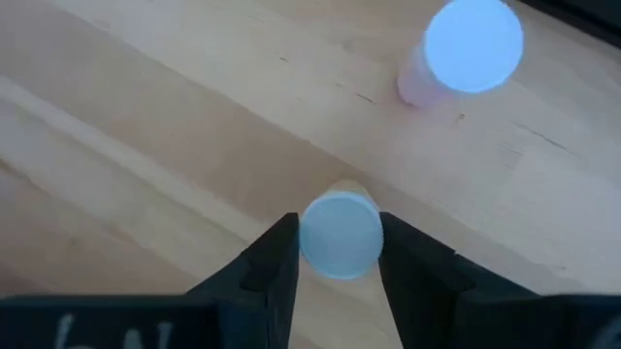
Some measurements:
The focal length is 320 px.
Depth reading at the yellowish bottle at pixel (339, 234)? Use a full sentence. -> Relative to the camera, the yellowish bottle at pixel (339, 234) sits at a depth of 9.6 cm.
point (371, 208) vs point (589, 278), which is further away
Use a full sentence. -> Seen from the camera, of point (371, 208) and point (589, 278) the further one is point (589, 278).
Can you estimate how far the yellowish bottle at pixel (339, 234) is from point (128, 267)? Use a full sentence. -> Between point (128, 267) and the yellowish bottle at pixel (339, 234), the distance is 14.0 cm.
